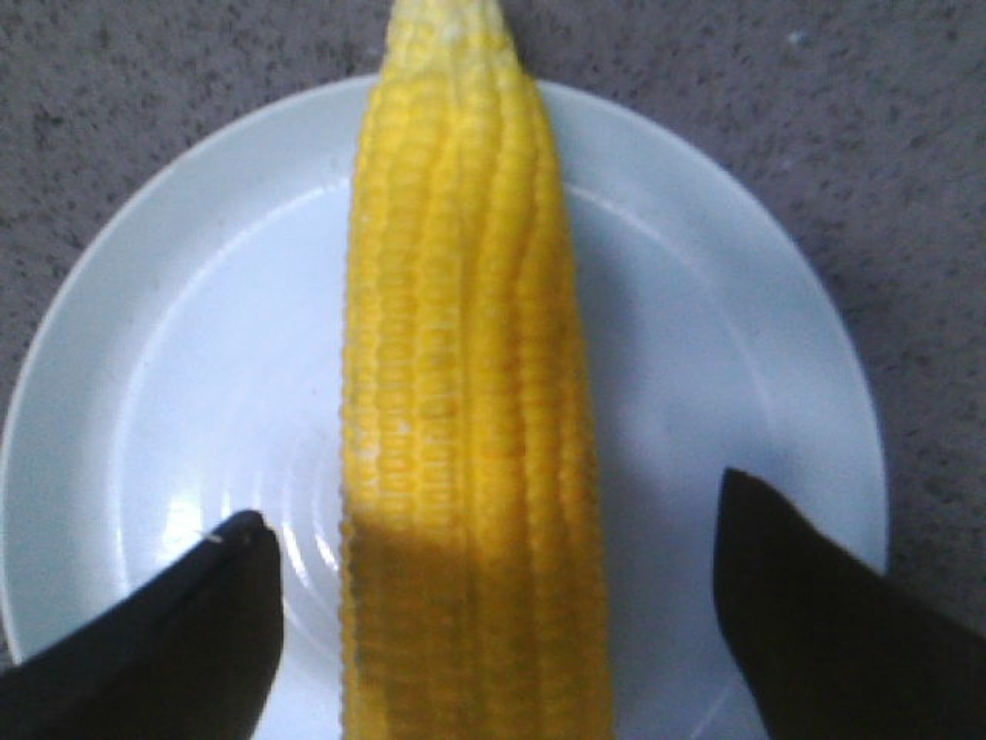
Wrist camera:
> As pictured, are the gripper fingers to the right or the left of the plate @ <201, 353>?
right
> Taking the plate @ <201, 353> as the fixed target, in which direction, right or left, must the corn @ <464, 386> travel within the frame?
left
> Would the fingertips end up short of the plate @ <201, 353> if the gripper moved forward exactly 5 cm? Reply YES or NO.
YES
